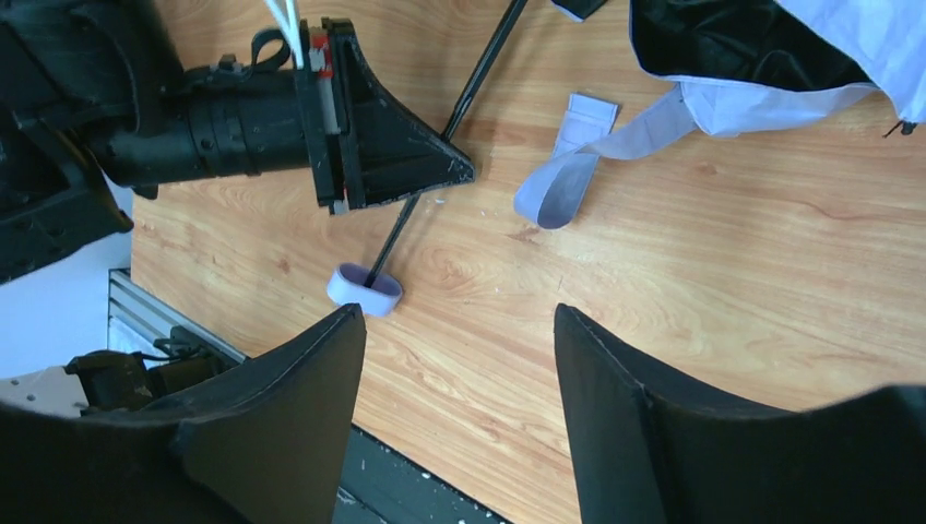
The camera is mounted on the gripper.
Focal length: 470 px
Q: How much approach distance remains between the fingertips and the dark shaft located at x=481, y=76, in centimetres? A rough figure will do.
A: Close to 21 centimetres.
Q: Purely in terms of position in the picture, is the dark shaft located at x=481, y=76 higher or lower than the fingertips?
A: The dark shaft located at x=481, y=76 is higher in the picture.
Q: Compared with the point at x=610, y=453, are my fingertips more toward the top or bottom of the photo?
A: The fingertips are closer to the top edge than the point at x=610, y=453.
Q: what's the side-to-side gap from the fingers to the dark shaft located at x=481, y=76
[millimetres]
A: 20 millimetres right, approximately.
